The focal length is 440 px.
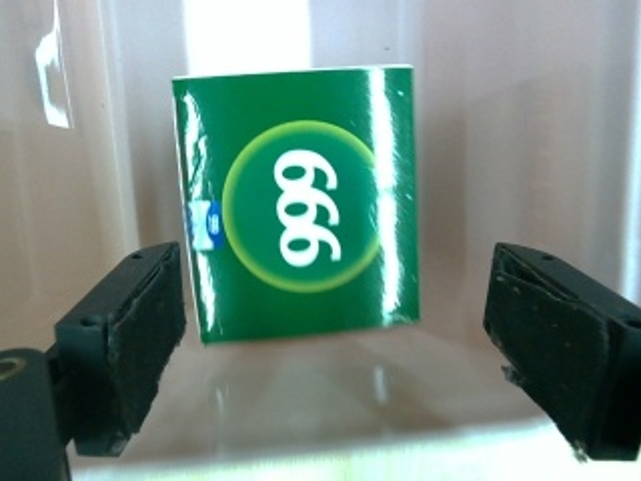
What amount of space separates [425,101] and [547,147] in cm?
7.1

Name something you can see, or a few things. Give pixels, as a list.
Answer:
- glossy green box (303, 195)

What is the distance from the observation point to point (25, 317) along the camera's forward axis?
204mm

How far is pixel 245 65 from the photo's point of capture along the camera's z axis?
20.2cm

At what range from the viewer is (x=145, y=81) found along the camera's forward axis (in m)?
0.196

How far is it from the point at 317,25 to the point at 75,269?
0.164 meters

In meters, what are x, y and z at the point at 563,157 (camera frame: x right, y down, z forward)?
(0.127, -0.044, 0.234)

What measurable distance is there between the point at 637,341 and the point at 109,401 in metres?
0.082

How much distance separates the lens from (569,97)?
0.751 feet

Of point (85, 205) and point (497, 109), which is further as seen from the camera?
point (497, 109)

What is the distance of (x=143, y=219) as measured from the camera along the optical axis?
20.6cm

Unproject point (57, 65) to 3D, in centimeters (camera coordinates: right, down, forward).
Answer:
(-11.9, -8.0, 19.0)

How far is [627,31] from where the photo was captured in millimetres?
228

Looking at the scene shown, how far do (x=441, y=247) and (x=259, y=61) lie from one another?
0.130 m

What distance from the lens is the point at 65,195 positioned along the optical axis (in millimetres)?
199

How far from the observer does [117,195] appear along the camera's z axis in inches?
7.96

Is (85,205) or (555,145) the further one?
(555,145)
